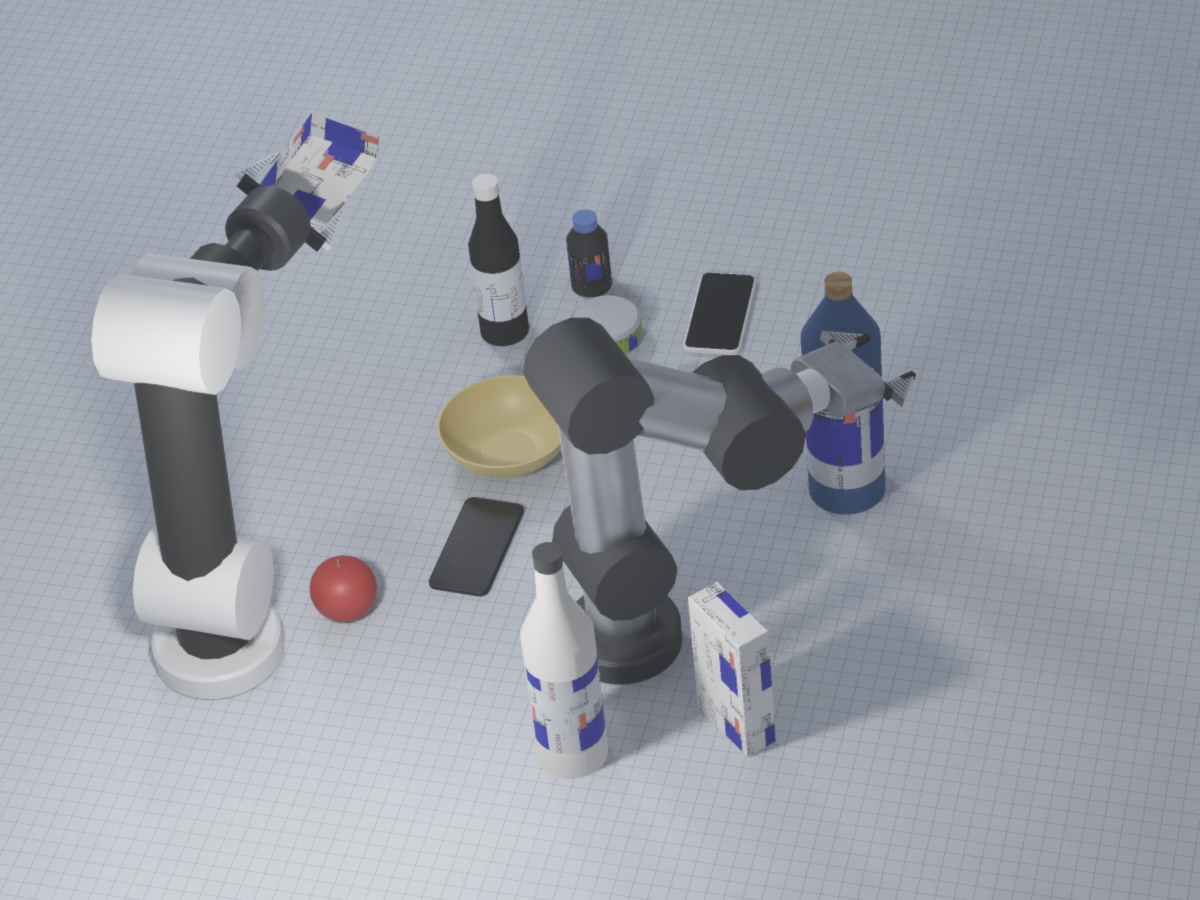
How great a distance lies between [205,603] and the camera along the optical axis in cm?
360.9

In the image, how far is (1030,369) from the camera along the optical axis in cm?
397.5

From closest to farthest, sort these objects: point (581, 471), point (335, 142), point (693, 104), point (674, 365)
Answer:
point (581, 471), point (335, 142), point (674, 365), point (693, 104)

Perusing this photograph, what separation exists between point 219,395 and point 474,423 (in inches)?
12.88

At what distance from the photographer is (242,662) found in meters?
3.681

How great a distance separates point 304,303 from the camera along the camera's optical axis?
13.688 ft

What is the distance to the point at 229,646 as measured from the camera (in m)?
3.682

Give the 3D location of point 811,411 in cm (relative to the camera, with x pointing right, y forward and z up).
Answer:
(22.0, 350.0, 4.0)

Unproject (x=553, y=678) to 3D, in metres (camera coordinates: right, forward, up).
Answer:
(-0.048, 3.459, -0.235)

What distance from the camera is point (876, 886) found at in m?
3.425

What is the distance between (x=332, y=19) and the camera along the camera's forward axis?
15.120 feet

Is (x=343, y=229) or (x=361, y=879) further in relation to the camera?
(x=343, y=229)

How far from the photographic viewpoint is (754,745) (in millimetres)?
3561

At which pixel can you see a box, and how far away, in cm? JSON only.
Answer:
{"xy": [732, 668], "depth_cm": 349.1}

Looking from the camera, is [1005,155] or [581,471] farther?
[1005,155]

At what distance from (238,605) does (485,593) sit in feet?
1.002

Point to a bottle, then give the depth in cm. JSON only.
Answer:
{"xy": [588, 256], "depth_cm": 409.1}

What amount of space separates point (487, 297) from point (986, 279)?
0.609 metres

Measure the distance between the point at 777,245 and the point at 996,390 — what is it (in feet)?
1.250
